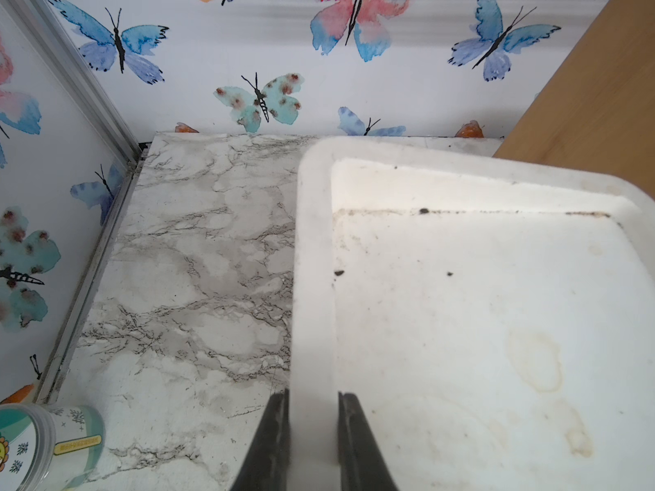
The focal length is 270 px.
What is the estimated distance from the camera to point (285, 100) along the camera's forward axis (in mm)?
469

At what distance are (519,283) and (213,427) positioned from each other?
12.82 inches

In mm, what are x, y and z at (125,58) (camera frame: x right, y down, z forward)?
(-301, -261, 389)

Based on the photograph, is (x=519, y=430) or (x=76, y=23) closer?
(x=519, y=430)

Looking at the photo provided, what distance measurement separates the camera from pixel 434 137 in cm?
55.2

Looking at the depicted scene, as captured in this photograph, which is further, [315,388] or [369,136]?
[369,136]

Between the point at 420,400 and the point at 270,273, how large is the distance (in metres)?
0.307

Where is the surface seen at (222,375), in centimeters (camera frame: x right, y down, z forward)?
(-12.8, 14.8, 32.3)

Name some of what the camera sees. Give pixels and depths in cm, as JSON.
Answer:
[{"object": "small labelled tub", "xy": [15, 450], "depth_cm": 21.1}]

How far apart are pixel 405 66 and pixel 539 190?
386mm

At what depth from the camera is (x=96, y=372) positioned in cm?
31.2

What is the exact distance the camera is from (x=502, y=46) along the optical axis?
1.422ft

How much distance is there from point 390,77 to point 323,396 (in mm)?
490

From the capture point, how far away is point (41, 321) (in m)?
0.350

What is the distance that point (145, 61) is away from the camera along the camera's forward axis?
39.5 centimetres

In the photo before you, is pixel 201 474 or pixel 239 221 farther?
pixel 239 221

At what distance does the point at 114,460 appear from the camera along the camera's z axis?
0.278m

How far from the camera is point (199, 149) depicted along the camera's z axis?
1.600 ft
